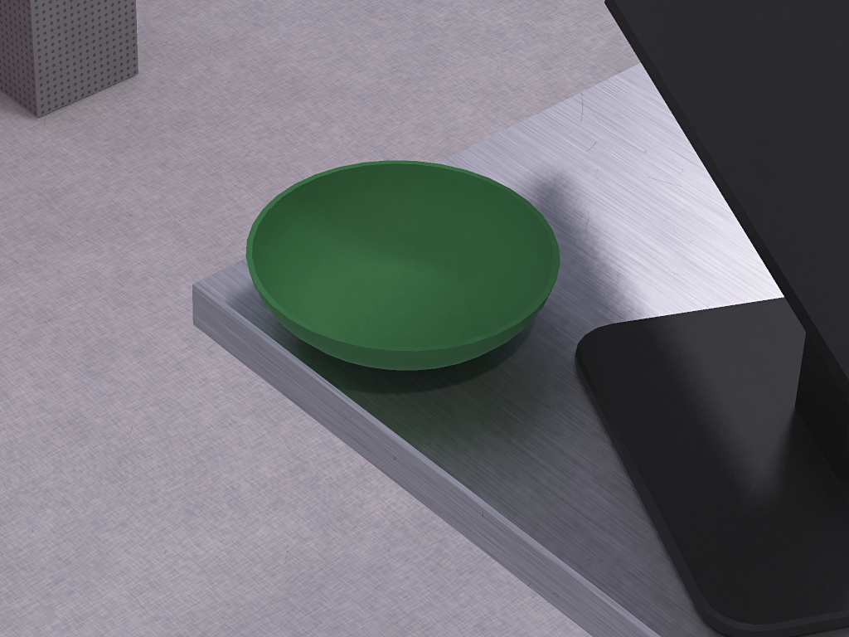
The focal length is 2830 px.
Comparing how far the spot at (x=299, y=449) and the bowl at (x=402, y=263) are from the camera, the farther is the spot at (x=299, y=449).
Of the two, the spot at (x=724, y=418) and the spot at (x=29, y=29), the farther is the spot at (x=29, y=29).
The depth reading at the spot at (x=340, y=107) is 290 cm.
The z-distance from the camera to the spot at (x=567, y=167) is 152 cm.
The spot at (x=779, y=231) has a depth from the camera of 131 cm.
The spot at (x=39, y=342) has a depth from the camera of 258 cm.
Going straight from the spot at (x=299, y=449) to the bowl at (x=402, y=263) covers 105 cm.
